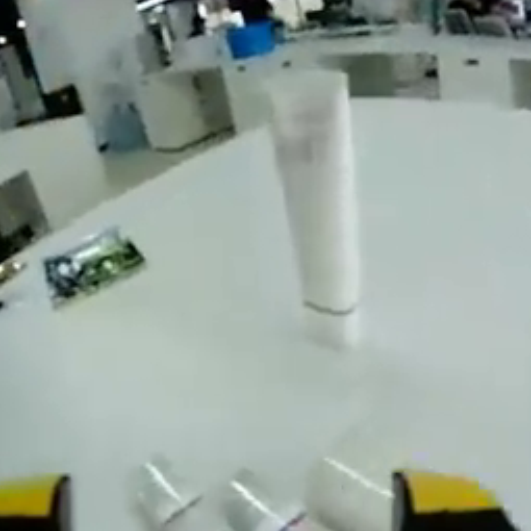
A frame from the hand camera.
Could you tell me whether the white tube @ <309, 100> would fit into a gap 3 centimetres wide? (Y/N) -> N.
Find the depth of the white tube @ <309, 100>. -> Approx. 21.9 centimetres.
